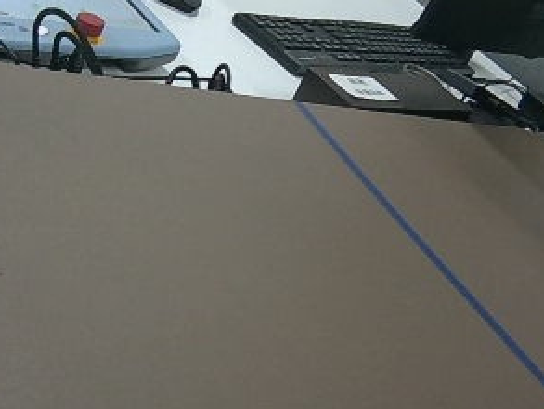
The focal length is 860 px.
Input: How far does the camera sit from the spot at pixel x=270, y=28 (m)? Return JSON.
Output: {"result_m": 1.159}
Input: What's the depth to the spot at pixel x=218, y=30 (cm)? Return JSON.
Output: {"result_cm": 112.4}
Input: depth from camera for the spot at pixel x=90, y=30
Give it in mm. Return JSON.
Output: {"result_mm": 840}
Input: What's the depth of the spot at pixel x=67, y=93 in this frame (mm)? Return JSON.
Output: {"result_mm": 596}
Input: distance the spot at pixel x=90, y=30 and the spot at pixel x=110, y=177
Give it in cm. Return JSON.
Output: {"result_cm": 35.2}
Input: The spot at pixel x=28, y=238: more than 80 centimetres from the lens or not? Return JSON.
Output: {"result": false}
